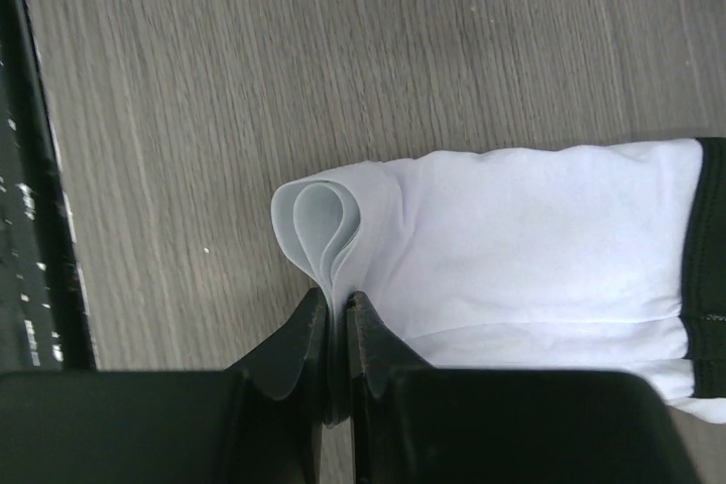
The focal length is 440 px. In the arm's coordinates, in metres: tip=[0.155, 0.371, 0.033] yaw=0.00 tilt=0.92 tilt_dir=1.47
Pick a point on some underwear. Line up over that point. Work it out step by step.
Underwear: pixel (579, 257)
Spot straight below the gripper: (334, 300)
Offset right in the picture ≈ 0.095 m
Offset up in the picture ≈ 0.014 m
Picture right, in the arm's axes = (cos(yaw), sin(yaw)) = (cos(0.00), sin(0.00)) = (1.000, 0.000)
Picture up, in the arm's axes = (-sin(yaw), cos(yaw)) = (0.000, 1.000)
Move = offset right × picture right + offset up × picture up = 0.095 × (1.000, 0.000) + 0.014 × (0.000, 1.000) = (0.095, 0.014) m
Goal = tip + move = (0.155, 0.371) + (0.095, 0.014) = (0.250, 0.385) m
Distance to move = √(0.095² + 0.014²) = 0.096 m
Lined up already (within 0.02 m)? 0.096 ≥ 0.02, so no
